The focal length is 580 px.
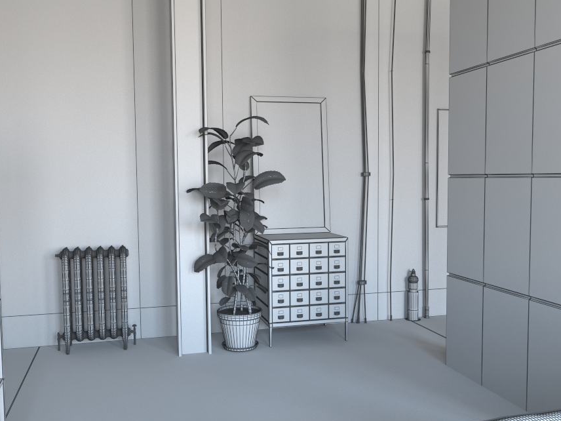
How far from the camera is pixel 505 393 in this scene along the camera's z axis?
165 inches

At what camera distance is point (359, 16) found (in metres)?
6.26

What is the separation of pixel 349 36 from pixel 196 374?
3818 millimetres

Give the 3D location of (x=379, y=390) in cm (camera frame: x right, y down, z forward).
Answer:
(75, 136, 438)

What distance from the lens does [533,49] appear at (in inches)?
152

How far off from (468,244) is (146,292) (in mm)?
3134

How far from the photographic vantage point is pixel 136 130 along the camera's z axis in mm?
5708

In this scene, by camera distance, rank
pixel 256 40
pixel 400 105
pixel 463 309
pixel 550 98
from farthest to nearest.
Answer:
pixel 400 105 > pixel 256 40 > pixel 463 309 > pixel 550 98

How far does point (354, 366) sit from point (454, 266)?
1.19 metres

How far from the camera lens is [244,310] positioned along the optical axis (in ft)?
18.2

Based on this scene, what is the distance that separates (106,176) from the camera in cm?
565

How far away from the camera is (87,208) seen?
562 centimetres

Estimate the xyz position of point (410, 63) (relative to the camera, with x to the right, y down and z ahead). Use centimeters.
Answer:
(143, -162, 645)

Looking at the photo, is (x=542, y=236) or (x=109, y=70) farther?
(x=109, y=70)

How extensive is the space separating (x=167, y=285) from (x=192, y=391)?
1681mm

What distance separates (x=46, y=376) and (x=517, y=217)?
12.6 ft

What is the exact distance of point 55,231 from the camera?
5557 mm

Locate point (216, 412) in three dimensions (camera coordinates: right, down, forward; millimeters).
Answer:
(-440, 1391, 3970)

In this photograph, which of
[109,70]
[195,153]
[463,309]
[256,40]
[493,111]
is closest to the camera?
[493,111]

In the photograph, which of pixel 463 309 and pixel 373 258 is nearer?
pixel 463 309

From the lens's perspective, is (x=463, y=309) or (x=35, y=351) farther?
(x=35, y=351)

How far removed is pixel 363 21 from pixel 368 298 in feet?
9.82

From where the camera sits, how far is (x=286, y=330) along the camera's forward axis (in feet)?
20.1
